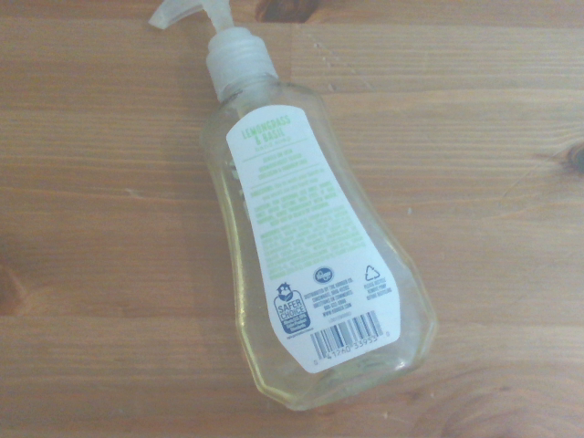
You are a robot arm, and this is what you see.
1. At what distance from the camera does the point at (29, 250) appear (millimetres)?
The depth is 244 mm.
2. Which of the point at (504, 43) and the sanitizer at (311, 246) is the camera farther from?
The point at (504, 43) is further.
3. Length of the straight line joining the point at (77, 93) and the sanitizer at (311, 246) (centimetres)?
Best guess: 13.9 cm.
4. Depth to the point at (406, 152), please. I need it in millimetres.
It's 252 mm away.
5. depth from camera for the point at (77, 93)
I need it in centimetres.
Roughly 25.6 cm from the viewpoint.
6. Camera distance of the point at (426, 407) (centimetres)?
Looks like 23.3 cm.
